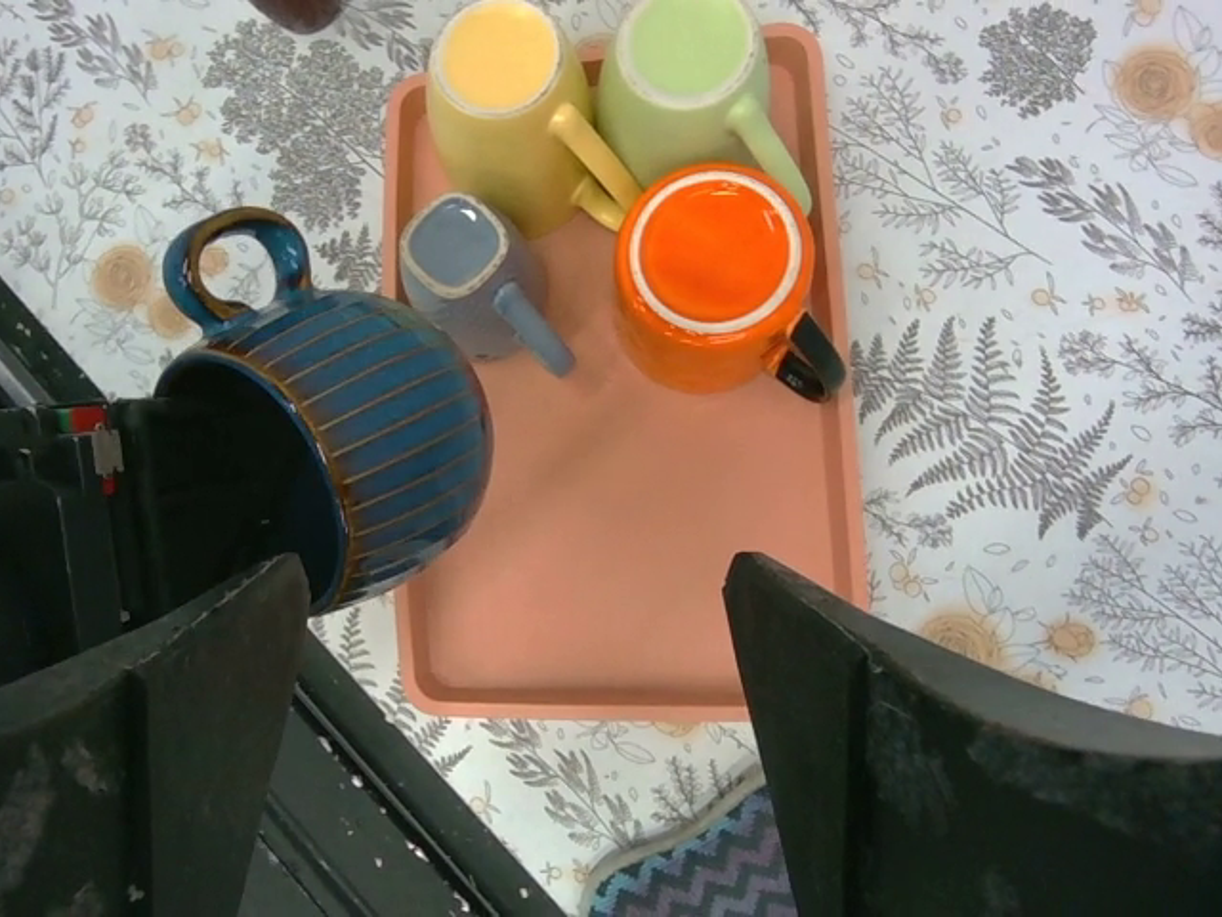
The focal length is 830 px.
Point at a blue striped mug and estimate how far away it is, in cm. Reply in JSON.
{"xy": [340, 367], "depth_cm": 19.9}
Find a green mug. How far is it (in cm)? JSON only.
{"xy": [682, 90], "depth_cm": 33.4}
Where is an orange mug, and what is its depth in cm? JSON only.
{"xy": [716, 239], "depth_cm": 34.5}
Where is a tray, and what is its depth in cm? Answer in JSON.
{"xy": [564, 612], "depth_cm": 42.3}
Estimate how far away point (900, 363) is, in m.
0.428
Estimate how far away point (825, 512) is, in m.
0.410
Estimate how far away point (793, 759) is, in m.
0.115
